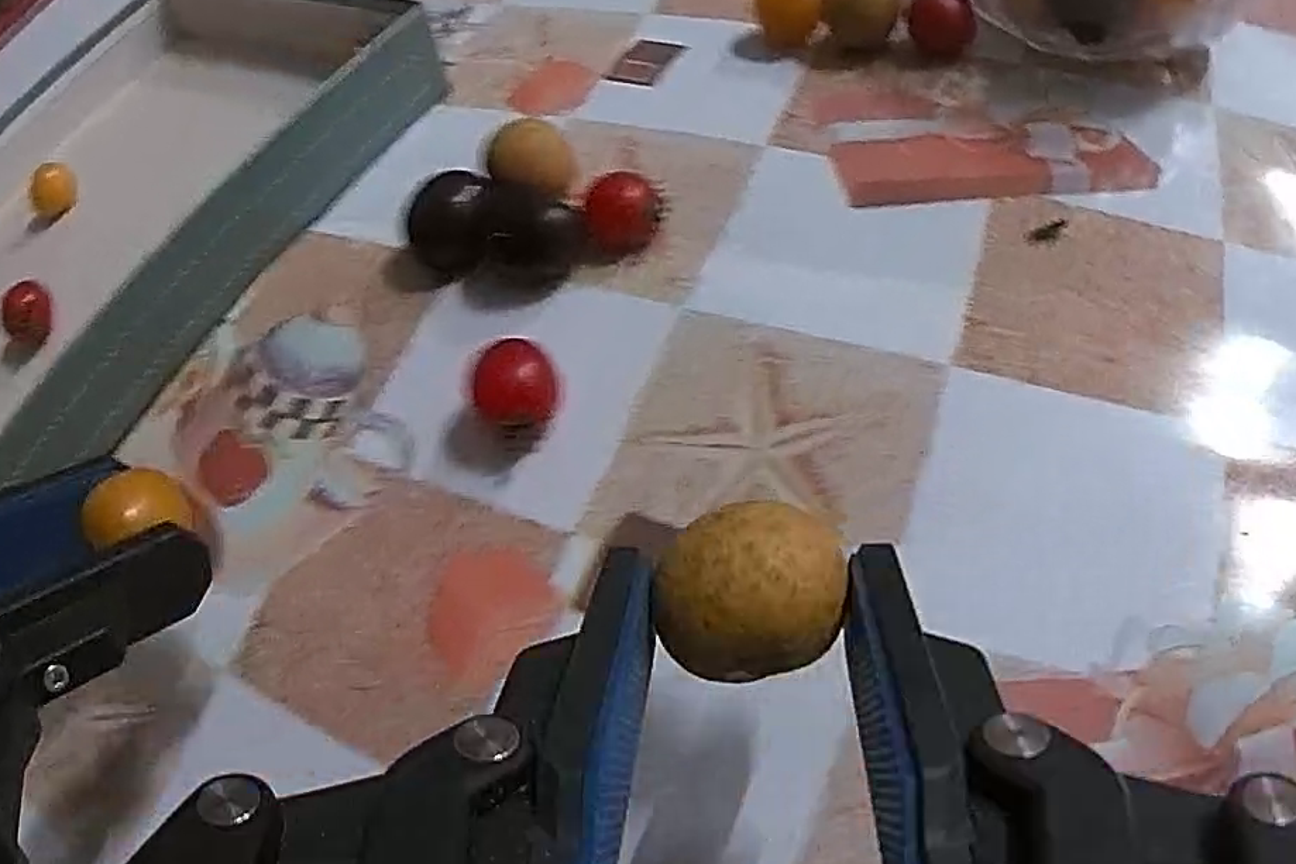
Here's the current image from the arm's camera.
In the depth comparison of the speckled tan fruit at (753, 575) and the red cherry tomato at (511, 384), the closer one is the speckled tan fruit.
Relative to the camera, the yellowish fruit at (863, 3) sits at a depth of twenty-five centimetres.
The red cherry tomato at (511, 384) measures two centimetres across.
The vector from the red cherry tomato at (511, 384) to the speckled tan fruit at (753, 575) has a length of nine centimetres.
